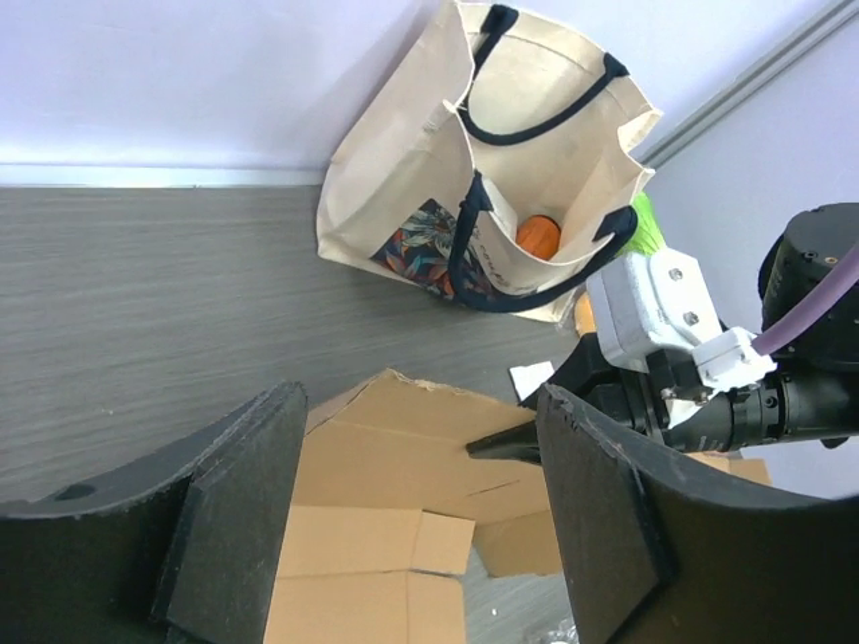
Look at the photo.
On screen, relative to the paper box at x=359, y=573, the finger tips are higher.
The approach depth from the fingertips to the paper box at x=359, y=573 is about 0.053 m.
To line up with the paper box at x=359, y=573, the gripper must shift left.
